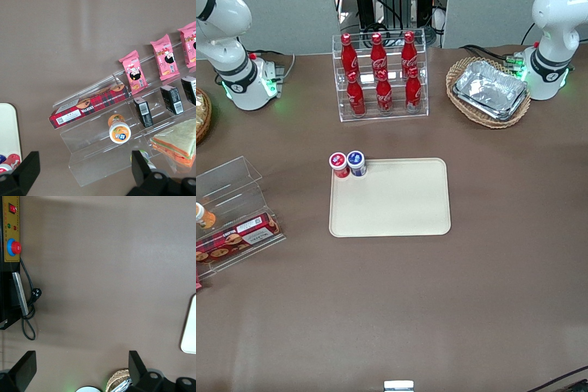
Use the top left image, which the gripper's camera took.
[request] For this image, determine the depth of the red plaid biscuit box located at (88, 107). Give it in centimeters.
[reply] 44.8 centimeters.
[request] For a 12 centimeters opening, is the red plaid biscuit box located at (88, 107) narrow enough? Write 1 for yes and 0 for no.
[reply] 1
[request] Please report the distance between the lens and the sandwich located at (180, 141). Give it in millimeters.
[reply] 354 millimeters.
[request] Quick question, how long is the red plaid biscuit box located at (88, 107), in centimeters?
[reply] 24.0 centimeters.
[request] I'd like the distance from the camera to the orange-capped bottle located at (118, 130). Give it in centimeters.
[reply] 39.8 centimeters.
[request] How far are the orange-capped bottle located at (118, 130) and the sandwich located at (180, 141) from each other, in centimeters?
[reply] 14.3 centimeters.
